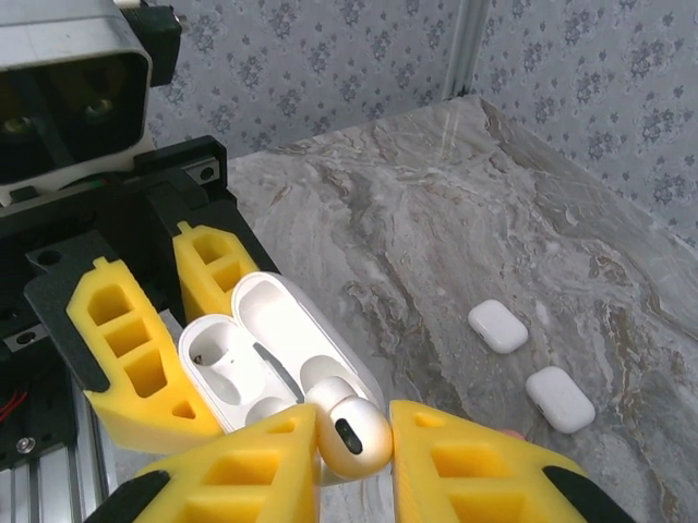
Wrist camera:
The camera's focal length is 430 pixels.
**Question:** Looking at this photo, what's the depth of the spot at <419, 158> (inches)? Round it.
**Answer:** I'd say 26 inches.

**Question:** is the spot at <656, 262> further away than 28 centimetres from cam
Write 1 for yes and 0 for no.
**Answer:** 1

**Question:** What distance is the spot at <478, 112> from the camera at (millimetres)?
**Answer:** Close to 764 millimetres.

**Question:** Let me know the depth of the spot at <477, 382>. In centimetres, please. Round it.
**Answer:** 42 centimetres.

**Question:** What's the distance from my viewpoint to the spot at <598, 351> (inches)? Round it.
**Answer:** 18 inches.

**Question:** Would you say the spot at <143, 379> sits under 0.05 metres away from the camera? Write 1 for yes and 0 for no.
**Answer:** 0

